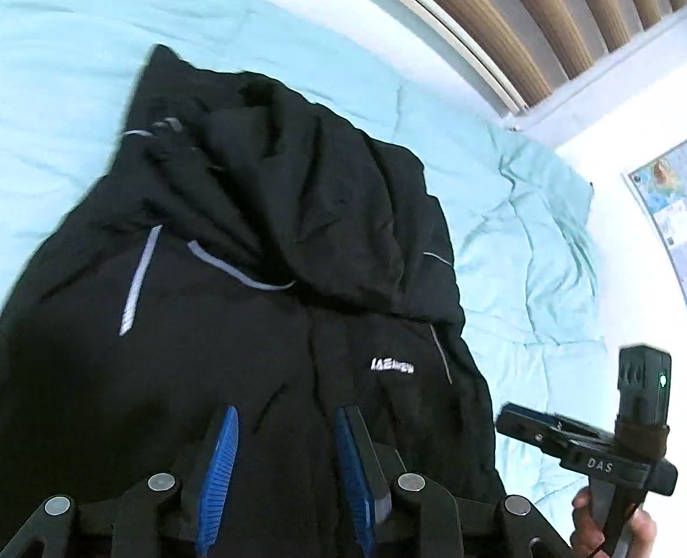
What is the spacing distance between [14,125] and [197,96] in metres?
0.19

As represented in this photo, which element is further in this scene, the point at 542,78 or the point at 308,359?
the point at 542,78

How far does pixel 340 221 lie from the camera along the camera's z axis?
317 mm

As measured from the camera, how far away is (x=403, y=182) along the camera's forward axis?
1.319 feet

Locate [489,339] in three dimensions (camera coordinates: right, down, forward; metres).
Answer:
(0.240, 0.092, 0.544)

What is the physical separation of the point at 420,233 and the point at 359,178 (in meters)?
0.11

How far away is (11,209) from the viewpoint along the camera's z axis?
6.40 inches

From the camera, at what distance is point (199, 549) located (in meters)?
0.05

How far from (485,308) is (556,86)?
34.94 inches

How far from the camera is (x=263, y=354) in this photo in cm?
23.8

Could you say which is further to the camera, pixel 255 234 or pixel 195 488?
pixel 255 234

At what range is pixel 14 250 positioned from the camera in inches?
6.18

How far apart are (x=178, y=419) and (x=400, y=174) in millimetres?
347

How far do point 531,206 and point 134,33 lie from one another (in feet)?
2.92

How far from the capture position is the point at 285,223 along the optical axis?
28.5 centimetres

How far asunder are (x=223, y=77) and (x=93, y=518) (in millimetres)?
438

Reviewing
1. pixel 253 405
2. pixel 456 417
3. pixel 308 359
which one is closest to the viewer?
pixel 253 405

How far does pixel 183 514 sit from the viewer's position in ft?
0.19

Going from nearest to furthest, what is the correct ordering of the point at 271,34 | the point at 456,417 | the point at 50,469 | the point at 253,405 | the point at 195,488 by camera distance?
1. the point at 195,488
2. the point at 50,469
3. the point at 253,405
4. the point at 456,417
5. the point at 271,34

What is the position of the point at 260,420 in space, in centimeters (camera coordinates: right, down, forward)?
(-5.2, 9.0, 21.0)

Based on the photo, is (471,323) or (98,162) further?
(471,323)

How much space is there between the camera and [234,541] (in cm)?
15.1

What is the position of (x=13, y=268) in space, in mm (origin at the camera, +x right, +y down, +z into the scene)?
(-205, -14, 154)
